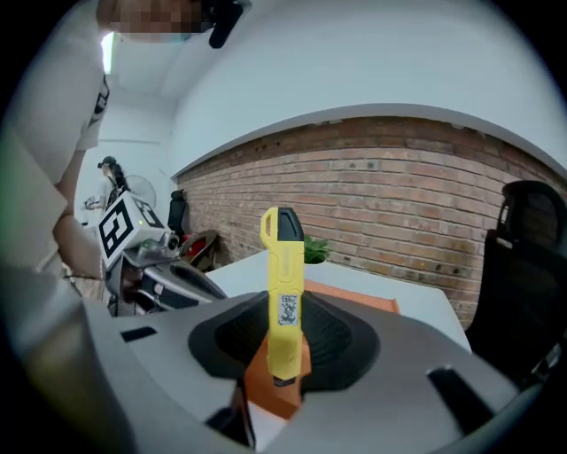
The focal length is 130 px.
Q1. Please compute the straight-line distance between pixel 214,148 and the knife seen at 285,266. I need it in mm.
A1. Roughly 1228 millimetres

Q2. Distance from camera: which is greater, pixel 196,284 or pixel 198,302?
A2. Pixel 196,284

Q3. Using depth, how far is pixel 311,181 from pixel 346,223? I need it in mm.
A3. Roughly 286 millimetres

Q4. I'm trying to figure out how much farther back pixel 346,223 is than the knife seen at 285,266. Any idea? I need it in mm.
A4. Roughly 515 millimetres

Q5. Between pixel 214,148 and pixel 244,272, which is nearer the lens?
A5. Pixel 244,272

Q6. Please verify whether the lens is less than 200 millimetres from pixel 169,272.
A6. Yes

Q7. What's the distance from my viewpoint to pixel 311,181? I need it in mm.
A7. Roughly 691 millimetres

